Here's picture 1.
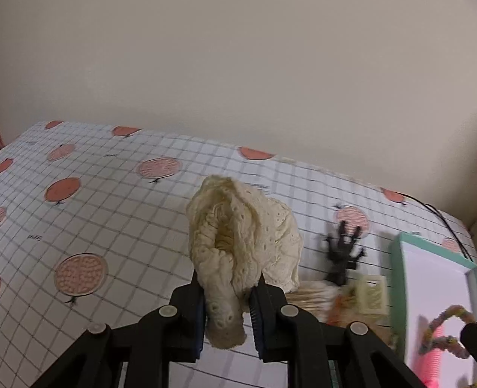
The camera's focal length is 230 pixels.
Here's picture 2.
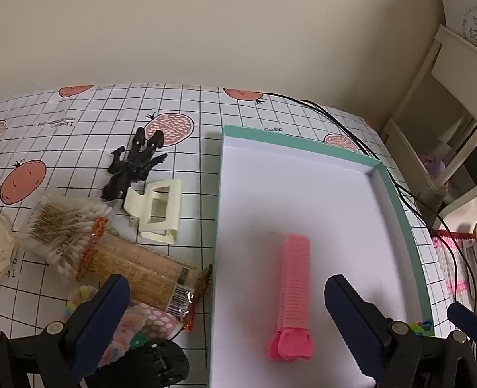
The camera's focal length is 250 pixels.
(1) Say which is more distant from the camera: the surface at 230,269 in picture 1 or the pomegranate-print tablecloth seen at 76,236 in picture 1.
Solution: the pomegranate-print tablecloth seen at 76,236 in picture 1
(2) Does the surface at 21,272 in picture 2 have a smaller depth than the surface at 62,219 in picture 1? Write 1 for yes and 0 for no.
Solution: 1
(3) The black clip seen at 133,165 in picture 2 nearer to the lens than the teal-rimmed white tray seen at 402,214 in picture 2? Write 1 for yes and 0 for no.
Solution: 1
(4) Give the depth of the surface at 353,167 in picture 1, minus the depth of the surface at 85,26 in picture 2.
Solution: 160 millimetres
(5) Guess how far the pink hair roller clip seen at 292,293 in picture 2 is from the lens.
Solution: roughly 173 millimetres
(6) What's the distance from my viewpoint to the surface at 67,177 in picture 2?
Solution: roughly 220 millimetres
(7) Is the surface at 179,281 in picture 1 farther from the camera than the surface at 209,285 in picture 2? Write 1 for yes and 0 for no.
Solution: 1
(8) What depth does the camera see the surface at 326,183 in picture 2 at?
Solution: roughly 290 millimetres
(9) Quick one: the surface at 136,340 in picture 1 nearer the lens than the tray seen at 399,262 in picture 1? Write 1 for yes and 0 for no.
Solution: 1
